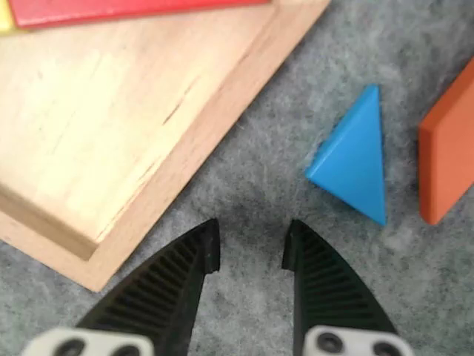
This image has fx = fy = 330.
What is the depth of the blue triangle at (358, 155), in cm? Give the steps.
Real size: about 2.1 cm
Edges: (314, 158), (382, 154)
Size in the image = sqrt((382 - 314)^2 + (158 - 154)^2) = 68 px
Depth = focal length * real size / size in the image = 330 * 2.1 / 68 = 10.2 cm
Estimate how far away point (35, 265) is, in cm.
12.2
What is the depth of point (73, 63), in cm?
9.9
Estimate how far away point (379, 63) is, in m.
0.104
